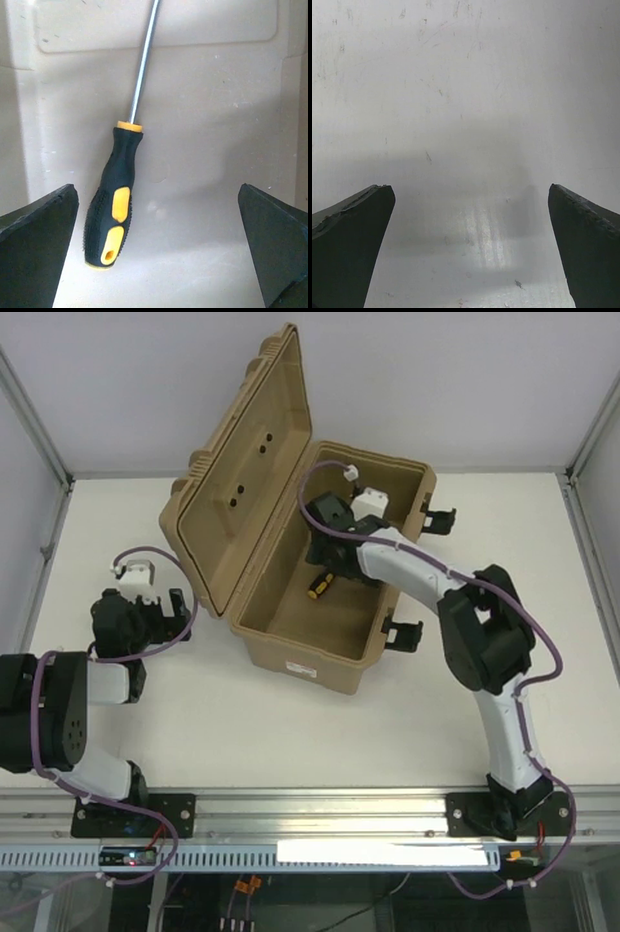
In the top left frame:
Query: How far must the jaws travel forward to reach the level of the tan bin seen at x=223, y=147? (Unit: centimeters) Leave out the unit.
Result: 4.7
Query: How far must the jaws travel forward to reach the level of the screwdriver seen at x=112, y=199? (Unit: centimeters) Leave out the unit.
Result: 1.4
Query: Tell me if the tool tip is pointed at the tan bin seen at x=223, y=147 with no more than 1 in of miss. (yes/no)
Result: No
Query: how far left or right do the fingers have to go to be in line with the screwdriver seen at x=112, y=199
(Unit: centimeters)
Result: left 3.1
